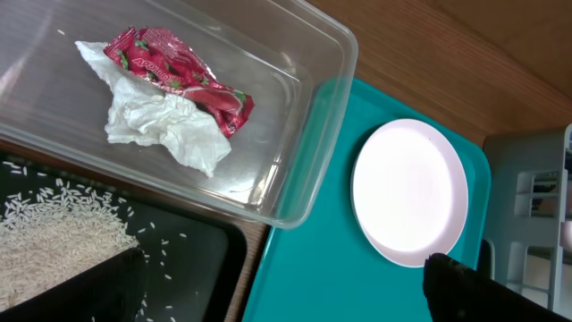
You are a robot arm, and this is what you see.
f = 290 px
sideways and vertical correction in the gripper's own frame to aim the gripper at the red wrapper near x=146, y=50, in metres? It's 0.122 m left and 0.049 m up.
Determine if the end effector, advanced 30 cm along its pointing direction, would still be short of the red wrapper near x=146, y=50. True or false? false
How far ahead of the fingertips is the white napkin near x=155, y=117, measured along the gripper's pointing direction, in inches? Something like 7.0 in.
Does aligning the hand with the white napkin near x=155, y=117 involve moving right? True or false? false
